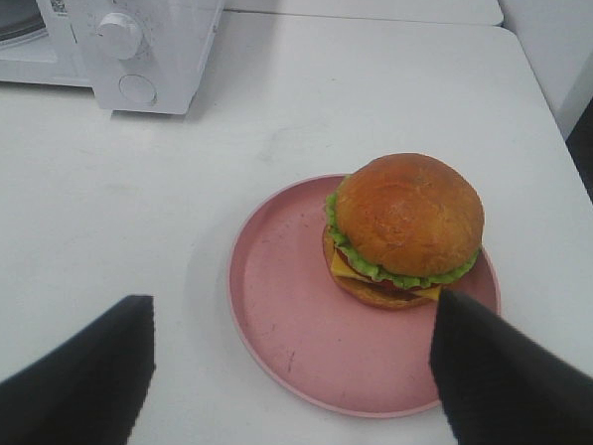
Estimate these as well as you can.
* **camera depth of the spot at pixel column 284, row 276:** 408mm
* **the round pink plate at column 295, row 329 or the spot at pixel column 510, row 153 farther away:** The spot at pixel column 510, row 153
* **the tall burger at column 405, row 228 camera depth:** 331mm
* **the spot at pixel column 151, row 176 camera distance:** 484mm
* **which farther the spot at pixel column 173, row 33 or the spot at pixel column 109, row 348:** The spot at pixel column 173, row 33
